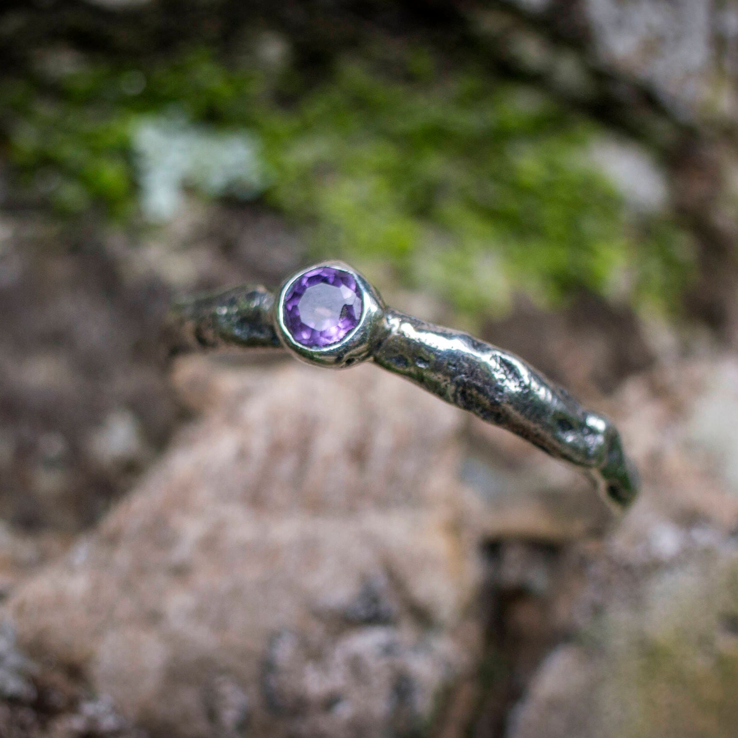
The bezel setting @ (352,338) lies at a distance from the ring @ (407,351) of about 0.1 inches.
